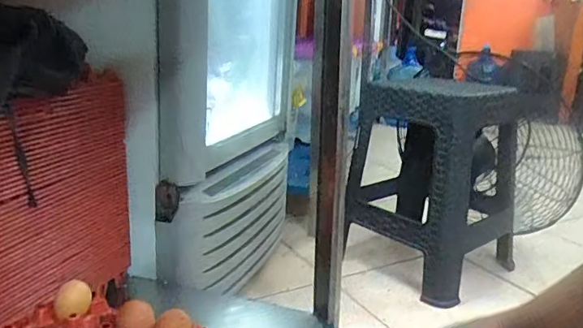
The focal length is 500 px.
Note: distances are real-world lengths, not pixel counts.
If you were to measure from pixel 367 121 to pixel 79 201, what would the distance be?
2.397 feet

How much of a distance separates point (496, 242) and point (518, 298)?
0.525 ft

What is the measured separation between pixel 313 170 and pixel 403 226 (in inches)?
19.11

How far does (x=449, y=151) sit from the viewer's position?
1.086 m

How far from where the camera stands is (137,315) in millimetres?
575

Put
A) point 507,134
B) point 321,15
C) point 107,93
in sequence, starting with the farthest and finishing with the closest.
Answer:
1. point 321,15
2. point 507,134
3. point 107,93

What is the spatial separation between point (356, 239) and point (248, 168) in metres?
0.451

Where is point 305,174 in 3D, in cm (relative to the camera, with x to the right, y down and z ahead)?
(4.6, 3.3, 161.7)

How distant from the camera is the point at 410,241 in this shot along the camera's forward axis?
1148mm

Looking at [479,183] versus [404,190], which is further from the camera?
[404,190]

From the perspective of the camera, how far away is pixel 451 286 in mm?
1134

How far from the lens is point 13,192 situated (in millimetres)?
604

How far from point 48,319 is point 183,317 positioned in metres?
0.181

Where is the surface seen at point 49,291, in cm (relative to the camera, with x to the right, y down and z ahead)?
(-33.6, 17.6, 68.9)

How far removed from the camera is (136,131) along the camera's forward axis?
41.03 inches

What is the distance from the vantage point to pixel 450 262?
115.6 centimetres

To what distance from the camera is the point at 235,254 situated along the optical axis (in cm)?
104.6

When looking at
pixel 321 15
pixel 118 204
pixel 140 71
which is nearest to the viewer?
pixel 118 204

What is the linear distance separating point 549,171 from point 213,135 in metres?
0.923

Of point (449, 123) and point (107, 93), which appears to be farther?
point (449, 123)

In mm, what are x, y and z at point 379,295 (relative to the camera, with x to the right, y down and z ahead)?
(204, 304, 1153)

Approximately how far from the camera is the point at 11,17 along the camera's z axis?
0.601 meters

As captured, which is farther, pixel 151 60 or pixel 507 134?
pixel 507 134
